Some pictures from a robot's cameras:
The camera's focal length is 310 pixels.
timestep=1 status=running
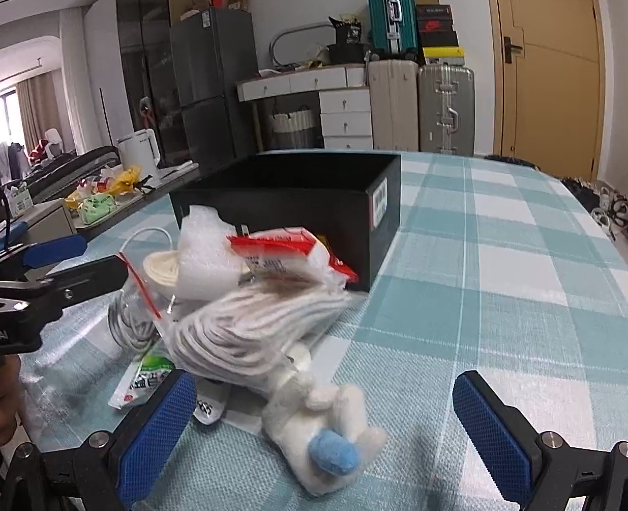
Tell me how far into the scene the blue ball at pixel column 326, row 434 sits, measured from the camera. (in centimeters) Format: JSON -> {"result_cm": 10.4}
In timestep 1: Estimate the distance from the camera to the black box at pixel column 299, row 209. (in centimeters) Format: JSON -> {"result_cm": 20.3}
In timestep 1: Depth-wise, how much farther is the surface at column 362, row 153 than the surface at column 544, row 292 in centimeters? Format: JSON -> {"result_cm": 8.9}
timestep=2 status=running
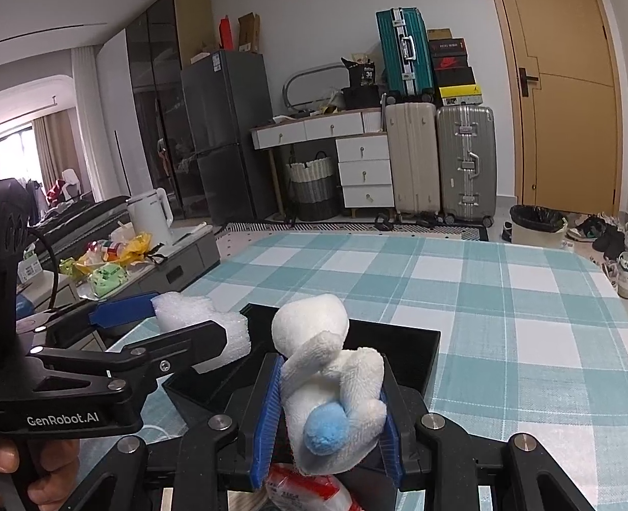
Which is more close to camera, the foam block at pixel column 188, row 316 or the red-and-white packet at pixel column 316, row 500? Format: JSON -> {"result": "red-and-white packet"}
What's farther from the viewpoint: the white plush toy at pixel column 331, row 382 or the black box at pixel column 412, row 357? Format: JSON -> {"result": "black box"}
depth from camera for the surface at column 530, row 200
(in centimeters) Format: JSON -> {"result_cm": 187.2}
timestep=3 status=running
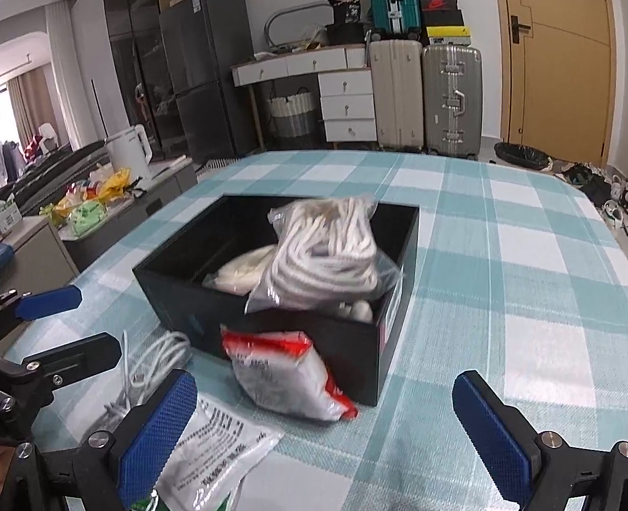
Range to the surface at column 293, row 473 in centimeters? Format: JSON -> {"result_cm": 13.8}
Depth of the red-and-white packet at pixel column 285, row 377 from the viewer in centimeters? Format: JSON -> {"result_cm": 13.6}
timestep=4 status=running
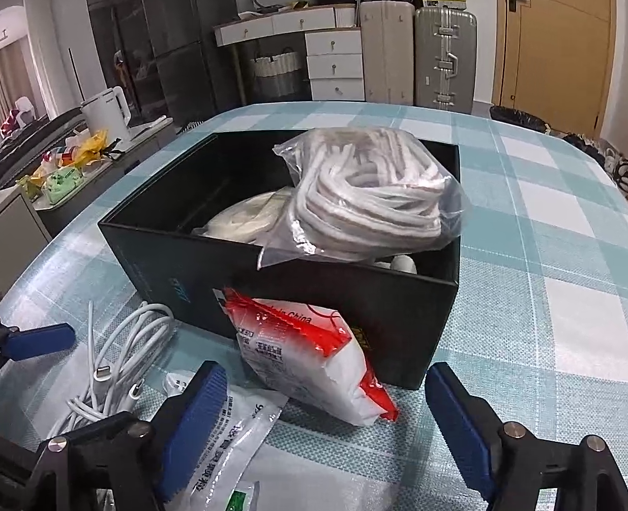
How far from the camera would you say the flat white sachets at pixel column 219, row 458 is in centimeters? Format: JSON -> {"result_cm": 11.3}
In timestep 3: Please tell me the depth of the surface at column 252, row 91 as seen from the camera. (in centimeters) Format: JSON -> {"result_cm": 205.4}
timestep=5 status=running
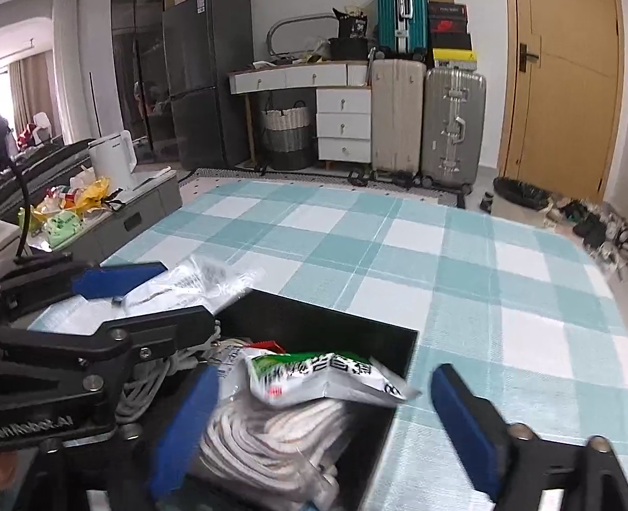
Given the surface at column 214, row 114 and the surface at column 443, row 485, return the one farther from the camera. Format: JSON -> {"result": "surface at column 214, row 114"}
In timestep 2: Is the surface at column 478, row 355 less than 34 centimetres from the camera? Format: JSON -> {"result": true}
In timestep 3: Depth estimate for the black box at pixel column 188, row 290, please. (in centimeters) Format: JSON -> {"result_cm": 17.3}
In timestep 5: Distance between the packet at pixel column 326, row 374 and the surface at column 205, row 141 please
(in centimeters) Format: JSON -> {"result_cm": 239.3}
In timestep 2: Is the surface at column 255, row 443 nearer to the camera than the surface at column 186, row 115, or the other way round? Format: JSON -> {"result": "surface at column 255, row 443"}
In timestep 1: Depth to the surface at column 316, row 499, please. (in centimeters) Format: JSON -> {"result_cm": 9.8}
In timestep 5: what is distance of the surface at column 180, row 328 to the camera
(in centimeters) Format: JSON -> {"result_cm": 12.0}
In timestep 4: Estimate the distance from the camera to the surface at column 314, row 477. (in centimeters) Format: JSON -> {"result_cm": 10.6}
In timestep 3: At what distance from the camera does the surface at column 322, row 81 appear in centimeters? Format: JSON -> {"result_cm": 175.1}
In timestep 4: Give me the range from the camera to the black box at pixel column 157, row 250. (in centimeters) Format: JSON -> {"result_cm": 13.2}
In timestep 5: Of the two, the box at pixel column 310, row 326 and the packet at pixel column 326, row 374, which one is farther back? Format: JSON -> {"result": "box"}
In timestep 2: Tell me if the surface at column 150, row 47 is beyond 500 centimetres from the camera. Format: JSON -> {"result": false}
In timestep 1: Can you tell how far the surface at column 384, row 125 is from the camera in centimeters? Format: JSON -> {"result_cm": 182.2}
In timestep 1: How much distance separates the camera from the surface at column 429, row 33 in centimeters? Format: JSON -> {"result_cm": 148.4}
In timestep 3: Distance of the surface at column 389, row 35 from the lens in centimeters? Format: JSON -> {"result_cm": 146.0}
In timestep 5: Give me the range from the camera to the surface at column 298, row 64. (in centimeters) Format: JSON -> {"result_cm": 166.1}
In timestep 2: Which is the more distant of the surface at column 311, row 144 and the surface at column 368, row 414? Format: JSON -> {"result": "surface at column 311, row 144"}
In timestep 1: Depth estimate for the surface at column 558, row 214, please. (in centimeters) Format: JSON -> {"result_cm": 31.0}
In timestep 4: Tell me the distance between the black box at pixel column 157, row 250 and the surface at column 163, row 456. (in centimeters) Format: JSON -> {"result_cm": 9.6}
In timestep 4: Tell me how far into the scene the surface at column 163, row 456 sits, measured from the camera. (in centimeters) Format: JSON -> {"result_cm": 5.8}
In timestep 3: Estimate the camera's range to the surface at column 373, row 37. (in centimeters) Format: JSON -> {"result_cm": 150.2}
